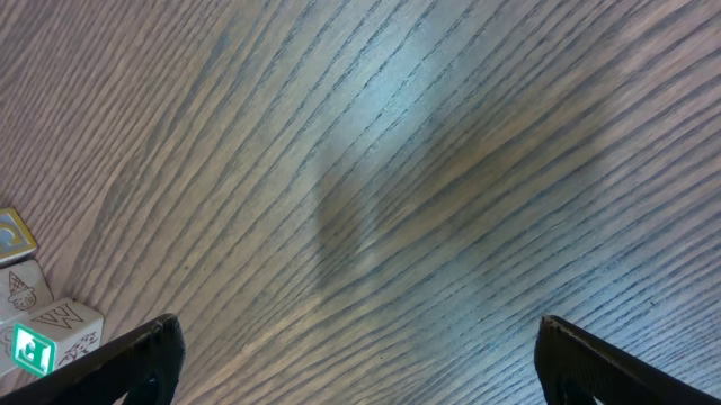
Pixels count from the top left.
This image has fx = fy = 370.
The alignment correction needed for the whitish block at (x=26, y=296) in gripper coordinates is 206 mm to the left and 77 mm down.
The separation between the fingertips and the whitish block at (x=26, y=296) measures 245 mm.
